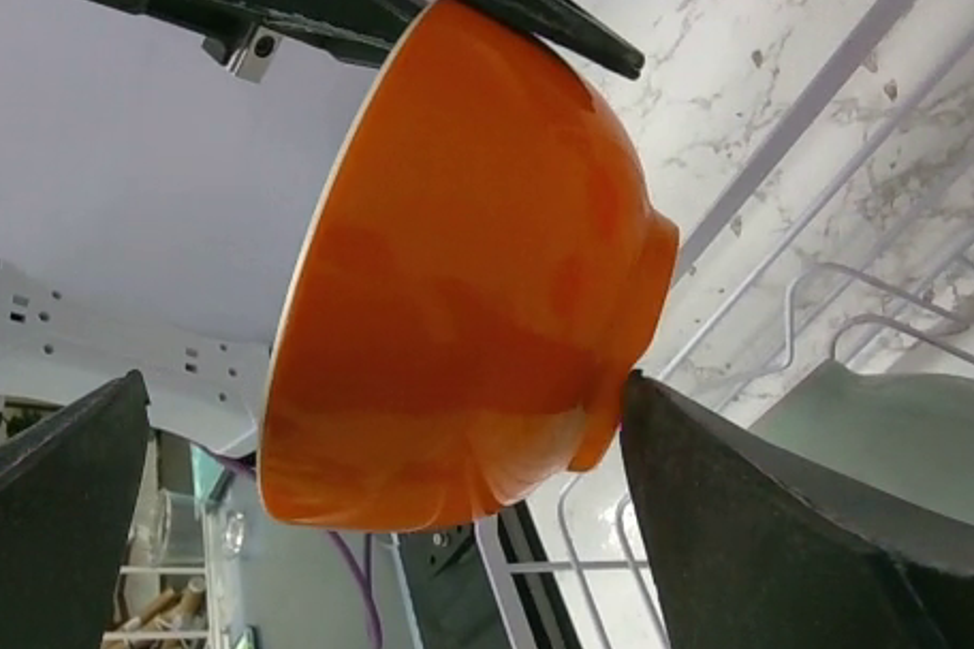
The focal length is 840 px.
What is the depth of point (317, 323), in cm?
13.1
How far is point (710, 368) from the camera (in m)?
0.41
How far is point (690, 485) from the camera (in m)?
0.12
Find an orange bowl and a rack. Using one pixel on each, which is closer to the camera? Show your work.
Orange bowl: pixel (475, 304), depth ≈ 13.5 cm
Rack: pixel (964, 282), depth ≈ 30.8 cm
Depths: 13.5 < 30.8
Closer: orange bowl
